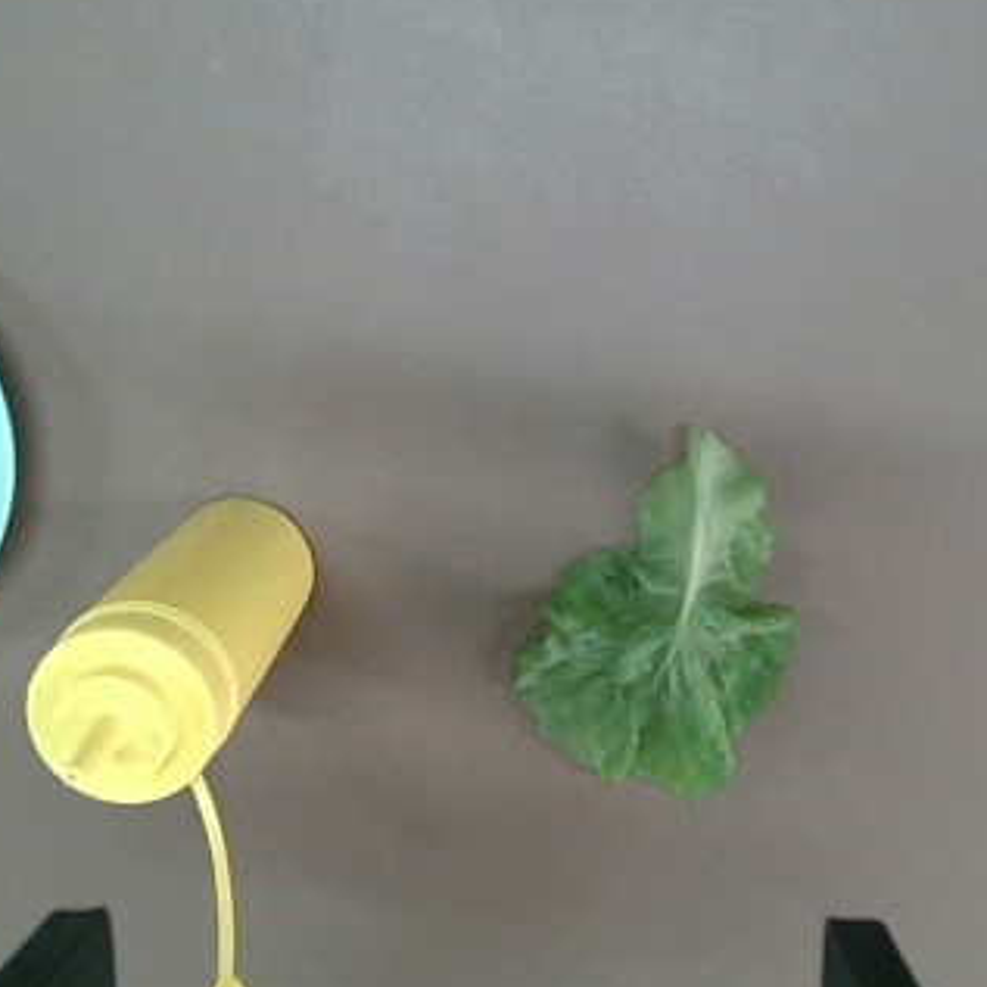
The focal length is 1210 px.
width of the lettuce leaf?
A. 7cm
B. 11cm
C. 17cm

B

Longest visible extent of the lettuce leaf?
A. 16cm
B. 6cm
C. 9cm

A

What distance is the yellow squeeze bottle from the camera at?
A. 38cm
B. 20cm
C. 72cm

A

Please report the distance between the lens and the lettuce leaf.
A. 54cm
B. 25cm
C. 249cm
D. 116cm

A

